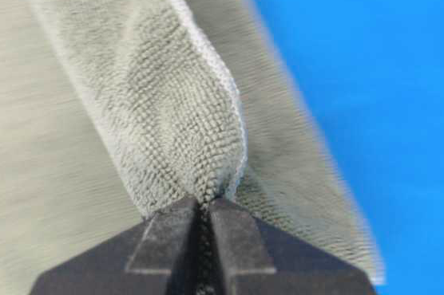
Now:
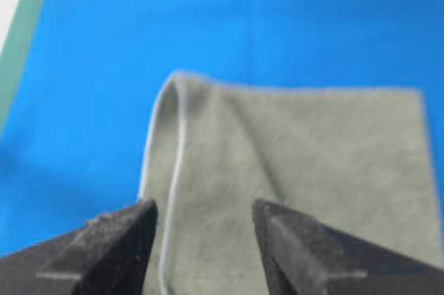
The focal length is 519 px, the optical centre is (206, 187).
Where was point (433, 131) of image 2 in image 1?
out of view
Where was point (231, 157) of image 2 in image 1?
out of view
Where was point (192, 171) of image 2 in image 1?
out of view
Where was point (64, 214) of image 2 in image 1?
out of view
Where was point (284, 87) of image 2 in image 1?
out of view
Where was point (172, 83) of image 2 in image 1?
out of view
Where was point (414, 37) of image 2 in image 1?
out of view
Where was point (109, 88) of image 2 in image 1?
out of view
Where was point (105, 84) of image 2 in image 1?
out of view
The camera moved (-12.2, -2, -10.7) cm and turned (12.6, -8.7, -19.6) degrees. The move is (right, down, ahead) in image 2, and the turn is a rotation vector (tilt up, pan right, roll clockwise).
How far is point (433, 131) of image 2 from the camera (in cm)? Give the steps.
Match in image 1: out of view, so can't triangulate
Depth by eye ≈ 44.9 cm
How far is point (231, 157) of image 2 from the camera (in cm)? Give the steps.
Match in image 1: out of view, so can't triangulate
Depth by eye ≈ 42.5 cm
